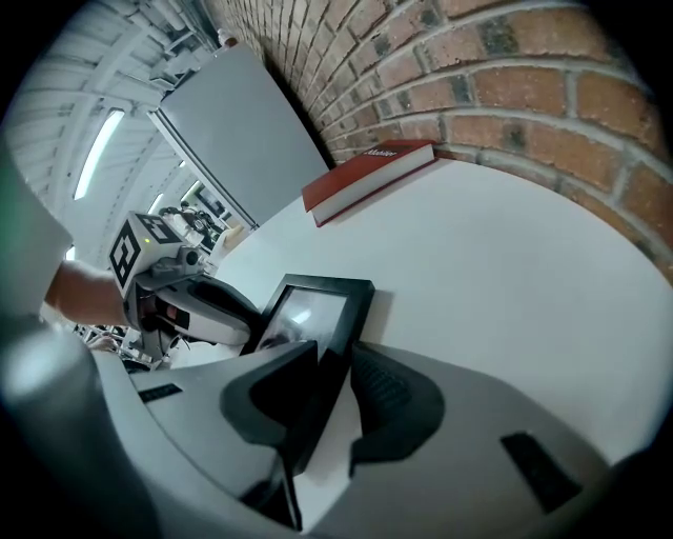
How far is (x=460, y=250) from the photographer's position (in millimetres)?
119

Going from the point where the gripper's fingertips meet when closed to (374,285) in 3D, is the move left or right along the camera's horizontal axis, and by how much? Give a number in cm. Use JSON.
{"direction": "right", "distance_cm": 4.1}

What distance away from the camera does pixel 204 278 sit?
0.537 feet

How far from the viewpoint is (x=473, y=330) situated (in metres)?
0.081

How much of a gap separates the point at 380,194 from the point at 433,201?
93mm

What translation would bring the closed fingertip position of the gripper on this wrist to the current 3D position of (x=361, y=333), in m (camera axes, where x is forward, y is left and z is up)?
(0.013, -0.026, 0.000)

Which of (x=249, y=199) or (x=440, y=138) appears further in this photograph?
(x=249, y=199)

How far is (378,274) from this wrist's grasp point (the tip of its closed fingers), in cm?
7.6

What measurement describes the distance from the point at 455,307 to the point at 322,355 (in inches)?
4.30

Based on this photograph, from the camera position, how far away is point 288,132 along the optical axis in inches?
23.55

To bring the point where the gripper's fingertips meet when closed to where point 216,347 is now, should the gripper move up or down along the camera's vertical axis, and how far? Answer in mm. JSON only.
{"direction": "down", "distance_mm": 78}

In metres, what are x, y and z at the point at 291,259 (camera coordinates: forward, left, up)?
(0.243, 0.072, 0.010)

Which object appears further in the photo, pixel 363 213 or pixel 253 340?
pixel 363 213

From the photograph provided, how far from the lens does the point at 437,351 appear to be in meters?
0.086

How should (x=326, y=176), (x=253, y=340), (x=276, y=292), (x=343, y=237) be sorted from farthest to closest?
(x=326, y=176), (x=343, y=237), (x=276, y=292), (x=253, y=340)

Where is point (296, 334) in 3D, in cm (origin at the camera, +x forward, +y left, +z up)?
(14.1, 3.9, -6.5)

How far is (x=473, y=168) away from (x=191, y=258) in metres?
0.399

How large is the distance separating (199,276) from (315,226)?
0.192 meters

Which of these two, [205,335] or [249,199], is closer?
[205,335]

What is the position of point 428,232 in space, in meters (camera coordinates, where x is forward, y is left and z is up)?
(0.148, -0.093, 0.035)

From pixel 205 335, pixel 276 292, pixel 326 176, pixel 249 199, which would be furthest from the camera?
pixel 249 199

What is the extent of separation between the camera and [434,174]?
8.04 inches

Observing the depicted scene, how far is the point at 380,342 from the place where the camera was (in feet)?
0.354

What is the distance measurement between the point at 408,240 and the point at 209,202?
607.2 centimetres

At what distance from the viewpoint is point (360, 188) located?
0.238m

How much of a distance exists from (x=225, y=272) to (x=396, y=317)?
45.1cm

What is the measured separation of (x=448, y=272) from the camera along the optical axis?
0.113 m
